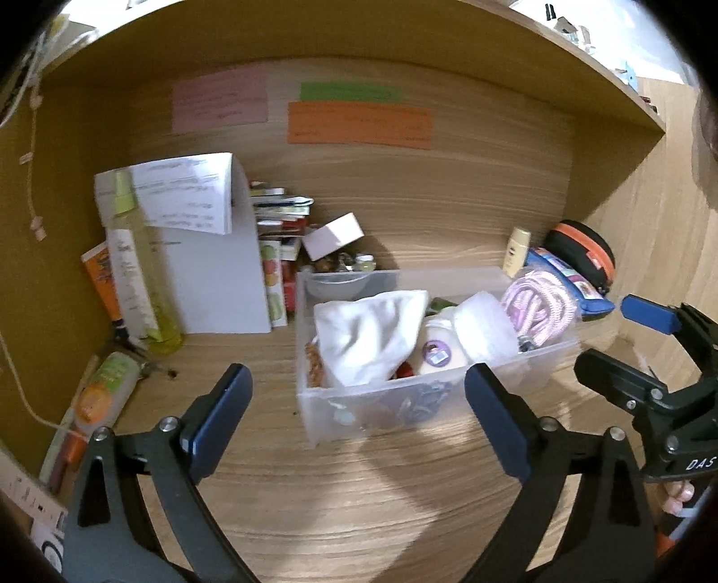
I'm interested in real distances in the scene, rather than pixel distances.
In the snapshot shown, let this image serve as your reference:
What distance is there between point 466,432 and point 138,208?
37.9 cm

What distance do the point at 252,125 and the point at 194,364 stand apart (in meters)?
0.313

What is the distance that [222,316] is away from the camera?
0.302 m

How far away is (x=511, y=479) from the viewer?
0.160m

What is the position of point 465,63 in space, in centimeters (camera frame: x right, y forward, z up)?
(13.5, 24.2, 28.8)

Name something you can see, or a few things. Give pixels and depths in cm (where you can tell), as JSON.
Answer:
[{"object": "clear plastic bin", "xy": [418, 404]}, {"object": "white cloth", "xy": [368, 337], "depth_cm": 19.7}, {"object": "wooden bench", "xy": [359, 507], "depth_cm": 15.2}]

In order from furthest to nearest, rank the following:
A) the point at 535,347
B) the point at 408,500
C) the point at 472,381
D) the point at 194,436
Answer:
the point at 535,347 > the point at 408,500 > the point at 472,381 > the point at 194,436

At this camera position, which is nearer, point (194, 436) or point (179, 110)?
point (194, 436)

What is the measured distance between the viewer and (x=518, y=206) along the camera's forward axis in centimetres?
42.2

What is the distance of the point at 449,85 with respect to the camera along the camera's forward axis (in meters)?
0.308

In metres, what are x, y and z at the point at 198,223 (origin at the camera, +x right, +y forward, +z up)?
(-0.141, 0.207, 0.058)

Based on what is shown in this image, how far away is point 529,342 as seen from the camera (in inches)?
9.10

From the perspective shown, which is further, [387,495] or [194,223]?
[194,223]

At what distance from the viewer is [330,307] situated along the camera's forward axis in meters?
0.185

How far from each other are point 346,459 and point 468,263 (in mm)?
391

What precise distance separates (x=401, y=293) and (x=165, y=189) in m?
0.234

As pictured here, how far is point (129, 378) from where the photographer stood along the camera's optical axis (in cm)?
20.3

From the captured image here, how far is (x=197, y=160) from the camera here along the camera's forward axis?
18.1cm
